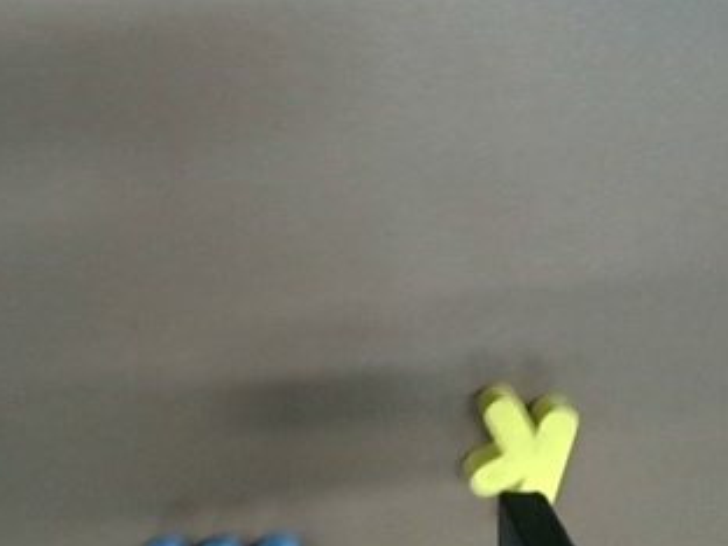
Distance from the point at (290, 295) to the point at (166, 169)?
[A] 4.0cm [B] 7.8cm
A
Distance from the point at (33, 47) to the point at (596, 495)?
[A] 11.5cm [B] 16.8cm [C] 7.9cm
B
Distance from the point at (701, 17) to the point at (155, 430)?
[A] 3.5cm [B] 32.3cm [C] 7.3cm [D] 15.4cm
D
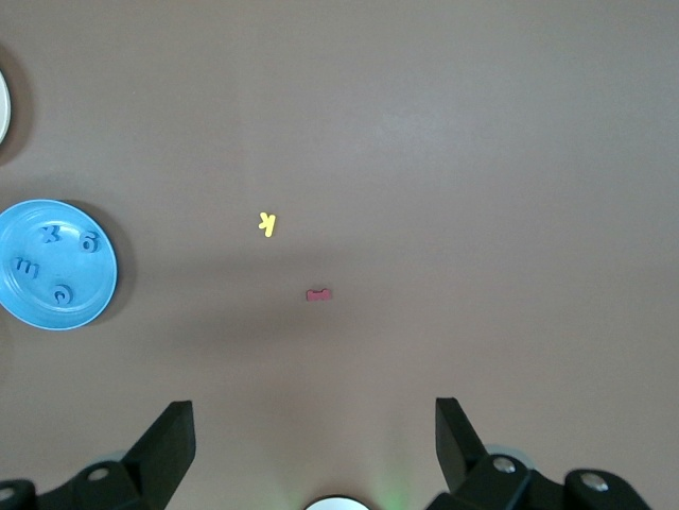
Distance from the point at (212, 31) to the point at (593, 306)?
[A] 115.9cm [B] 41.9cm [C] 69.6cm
C
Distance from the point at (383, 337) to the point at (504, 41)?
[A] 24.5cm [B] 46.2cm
B
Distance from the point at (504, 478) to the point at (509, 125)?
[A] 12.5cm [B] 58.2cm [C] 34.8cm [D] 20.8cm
B
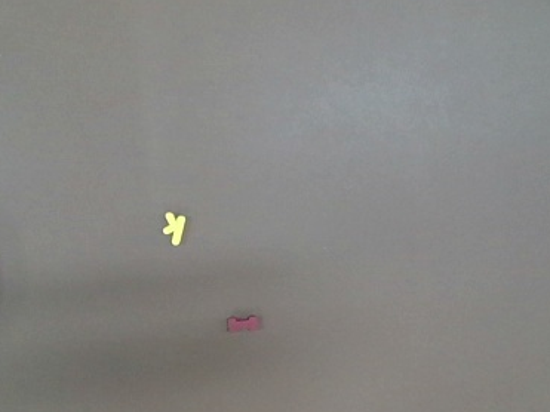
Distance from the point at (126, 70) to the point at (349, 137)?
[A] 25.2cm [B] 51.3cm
A
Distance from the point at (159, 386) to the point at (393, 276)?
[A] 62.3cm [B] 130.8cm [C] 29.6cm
C
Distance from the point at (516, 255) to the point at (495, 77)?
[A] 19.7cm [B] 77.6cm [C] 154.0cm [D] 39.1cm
A
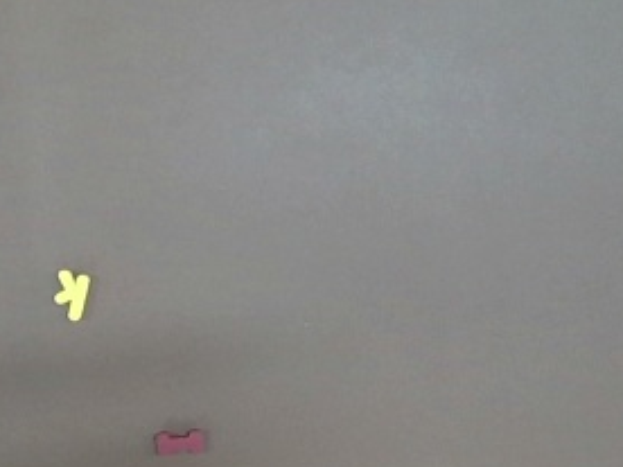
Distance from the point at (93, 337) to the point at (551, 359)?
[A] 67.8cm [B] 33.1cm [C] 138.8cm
B
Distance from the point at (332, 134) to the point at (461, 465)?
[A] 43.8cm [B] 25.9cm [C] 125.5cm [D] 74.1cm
B
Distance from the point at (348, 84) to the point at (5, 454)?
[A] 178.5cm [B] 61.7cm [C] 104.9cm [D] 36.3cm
D
